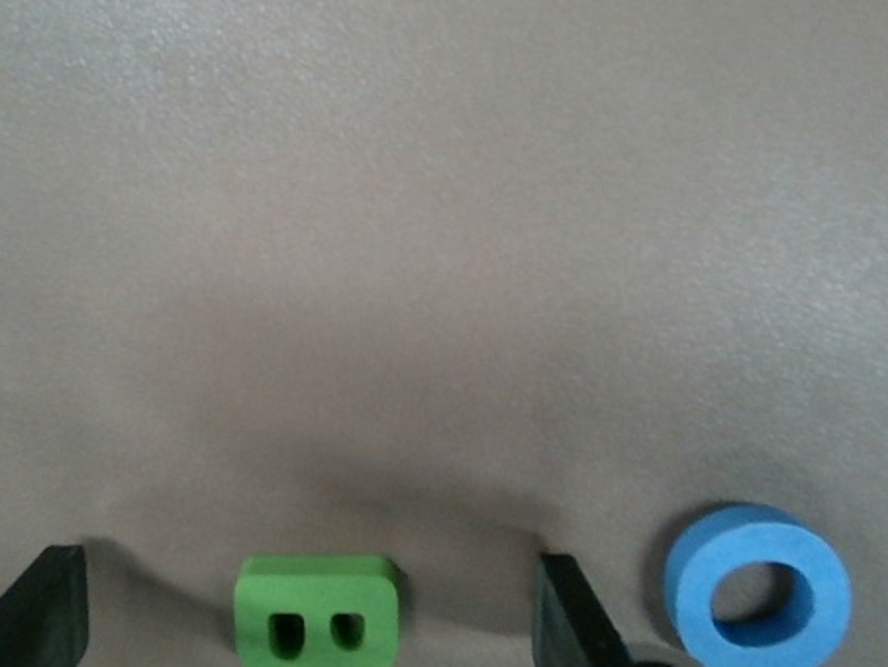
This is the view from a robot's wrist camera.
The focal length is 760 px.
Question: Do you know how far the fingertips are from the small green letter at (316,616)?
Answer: roughly 22 millimeters

